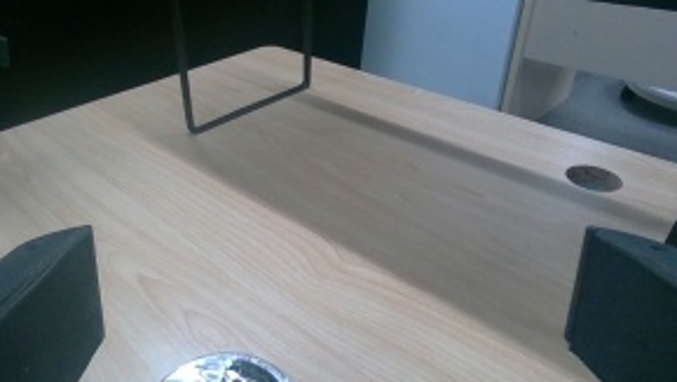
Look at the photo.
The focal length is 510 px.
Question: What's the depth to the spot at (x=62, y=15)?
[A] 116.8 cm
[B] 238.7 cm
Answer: A

